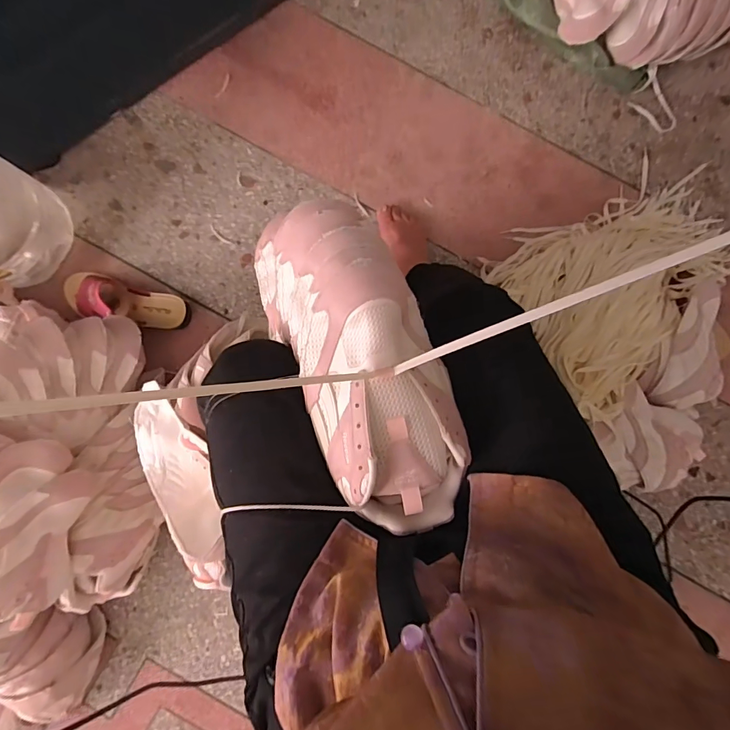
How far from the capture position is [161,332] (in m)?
0.789

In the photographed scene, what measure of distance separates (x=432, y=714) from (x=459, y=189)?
0.840 metres

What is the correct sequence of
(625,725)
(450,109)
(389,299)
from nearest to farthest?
(625,725)
(389,299)
(450,109)

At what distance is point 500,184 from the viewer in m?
0.843

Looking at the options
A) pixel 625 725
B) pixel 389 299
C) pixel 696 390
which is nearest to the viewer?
pixel 625 725

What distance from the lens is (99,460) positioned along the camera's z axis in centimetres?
65.2

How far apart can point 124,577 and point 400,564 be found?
56.0 centimetres

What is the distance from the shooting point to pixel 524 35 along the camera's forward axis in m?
0.854

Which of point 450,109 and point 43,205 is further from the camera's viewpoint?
point 450,109

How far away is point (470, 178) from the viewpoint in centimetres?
83.9

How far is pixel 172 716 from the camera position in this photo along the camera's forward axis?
75.2 centimetres

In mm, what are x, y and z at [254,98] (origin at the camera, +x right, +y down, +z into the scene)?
(-216, -522, 837)

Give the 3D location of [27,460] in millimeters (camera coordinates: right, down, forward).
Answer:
(-446, 127, 566)

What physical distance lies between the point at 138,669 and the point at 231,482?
0.638 meters

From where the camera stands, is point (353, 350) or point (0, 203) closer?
point (353, 350)

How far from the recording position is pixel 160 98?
0.834 meters

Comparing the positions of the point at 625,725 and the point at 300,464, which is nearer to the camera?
the point at 625,725

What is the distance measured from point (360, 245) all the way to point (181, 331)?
1.811ft

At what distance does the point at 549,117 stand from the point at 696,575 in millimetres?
910

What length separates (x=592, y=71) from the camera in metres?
0.843

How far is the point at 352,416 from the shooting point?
35.1 centimetres

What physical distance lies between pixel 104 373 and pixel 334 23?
794 millimetres

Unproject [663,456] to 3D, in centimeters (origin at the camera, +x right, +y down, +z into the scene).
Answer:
(46.3, 14.2, 66.6)
